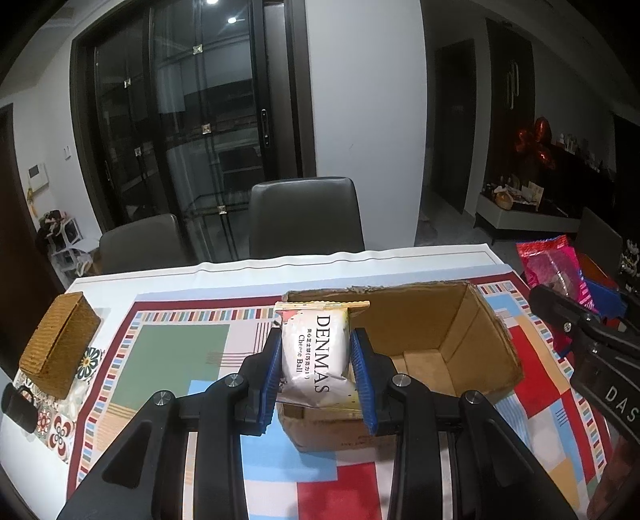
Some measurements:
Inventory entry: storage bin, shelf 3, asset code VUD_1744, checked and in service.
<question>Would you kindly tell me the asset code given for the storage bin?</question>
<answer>The asset code given for the storage bin is VUD_1744.</answer>
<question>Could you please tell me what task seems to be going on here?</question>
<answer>Moving packaged items with grippers</answer>
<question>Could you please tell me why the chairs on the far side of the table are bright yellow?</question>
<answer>The chairs on the far side of the table are actually dark grey or black, not bright yellow.</answer>
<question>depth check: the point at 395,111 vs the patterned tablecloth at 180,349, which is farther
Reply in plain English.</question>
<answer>Looking at the point at 395,111 and the patterned tablecloth at 180,349, the one further back is the point at 395,111.</answer>
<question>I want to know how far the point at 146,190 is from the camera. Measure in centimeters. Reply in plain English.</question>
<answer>The depth of the point at 146,190 is 128.0 cm.</answer>
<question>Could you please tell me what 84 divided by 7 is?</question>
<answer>It is 12</answer>
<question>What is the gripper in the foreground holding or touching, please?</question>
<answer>A small packet labelled DENNAS</answer>
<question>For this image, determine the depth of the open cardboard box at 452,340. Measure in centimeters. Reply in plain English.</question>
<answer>The depth of the open cardboard box at 452,340 is 30.5 cm.</answer>
